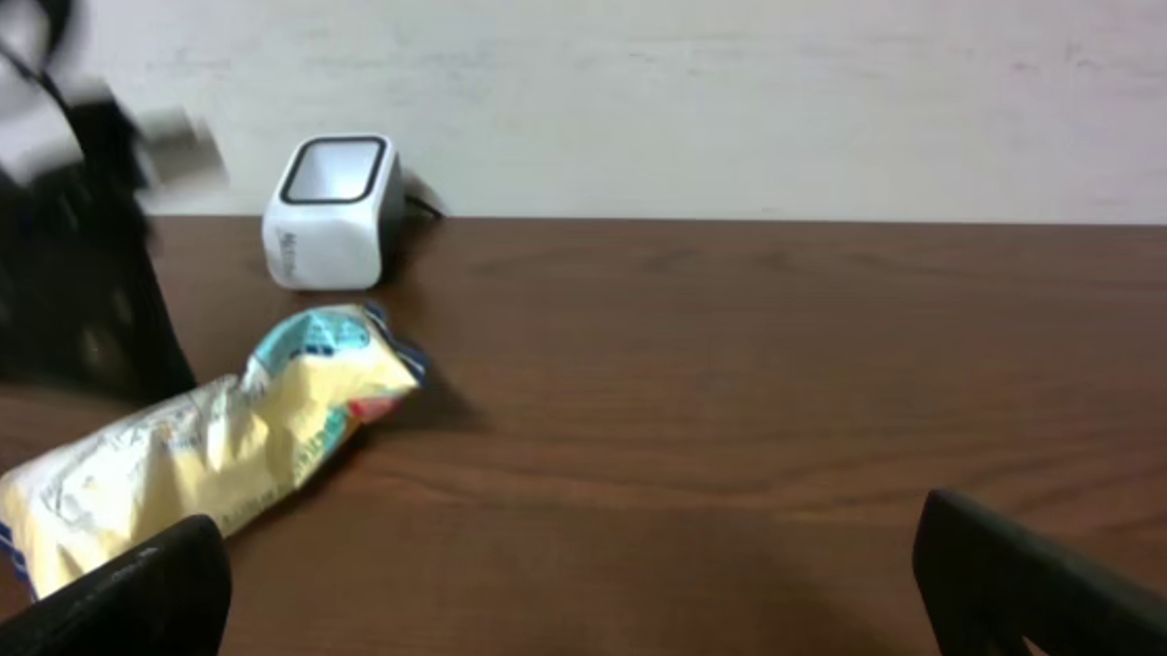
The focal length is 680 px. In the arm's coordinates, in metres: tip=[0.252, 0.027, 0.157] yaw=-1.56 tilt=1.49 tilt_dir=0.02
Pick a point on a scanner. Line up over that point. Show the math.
Scanner: at (331, 208)
Going straight down, the gripper lands: below the picture
Offset right in the picture ~ -0.171 m
Offset up in the picture ~ 0.395 m
Picture right, in the arm's axes = (cos(yaw), sin(yaw)) = (cos(-1.56), sin(-1.56)) = (0.011, -1.000)
Picture up, in the arm's axes = (-sin(yaw), cos(yaw)) = (1.000, 0.011)
Move = offset right * picture right + offset up * picture up = -0.171 * (0.011, -1.000) + 0.395 * (1.000, 0.011) = (0.393, 0.175) m
Goal = tip + move = (0.252, 0.027) + (0.393, 0.175) = (0.645, 0.202) m
Length of the move = sqrt(0.393**2 + 0.175**2) = 0.430 m
Already lined up (within 0.02 m)? 0.430 >= 0.02, so no
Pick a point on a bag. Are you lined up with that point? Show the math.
Bag: at (212, 449)
Going straight down, the gripper lands: below the picture
Offset right in the picture ~ -0.156 m
Offset up in the picture ~ 0.161 m
Picture right, in the arm's axes = (cos(yaw), sin(yaw)) = (cos(-1.56), sin(-1.56)) = (0.011, -1.000)
Picture up, in the arm's axes = (-sin(yaw), cos(yaw)) = (1.000, 0.011)
Move = offset right * picture right + offset up * picture up = -0.156 * (0.011, -1.000) + 0.161 * (1.000, 0.011) = (0.159, 0.158) m
Goal = tip + move = (0.252, 0.027) + (0.159, 0.158) = (0.411, 0.185) m
Length of the move = sqrt(0.159**2 + 0.158**2) = 0.224 m
Lined up (within 0.02 m)? 0.224 >= 0.02, so no
